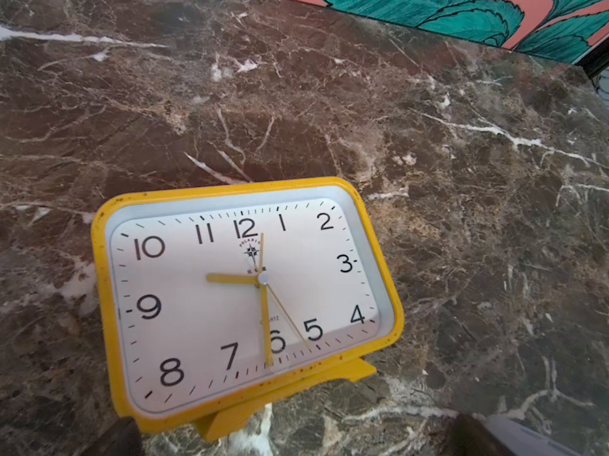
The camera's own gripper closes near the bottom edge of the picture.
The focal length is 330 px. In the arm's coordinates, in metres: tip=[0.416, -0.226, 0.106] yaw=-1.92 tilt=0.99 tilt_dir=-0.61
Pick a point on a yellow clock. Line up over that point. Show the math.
Yellow clock: pixel (247, 289)
Spot straight below the gripper: (248, 430)
Offset right in the image ≈ -0.003 m
Offset up in the image ≈ 0.060 m
Image right, in the arm's axes = (cos(yaw), sin(yaw)) = (cos(-1.92), sin(-1.92)) = (-0.342, -0.940)
Image up, in the arm's axes = (-sin(yaw), cos(yaw)) = (0.940, -0.342)
Move = offset right · image right + offset up · image up = -0.003 · (-0.342, -0.940) + 0.060 · (0.940, -0.342) = (0.057, -0.018) m
Target = tip + move = (0.416, -0.226) + (0.057, -0.018) = (0.473, -0.244) m
Distance to move = √(0.057² + (-0.018)²) = 0.060 m
Lined up before moving (within 0.02 m)? 0.060 ≥ 0.02, so no
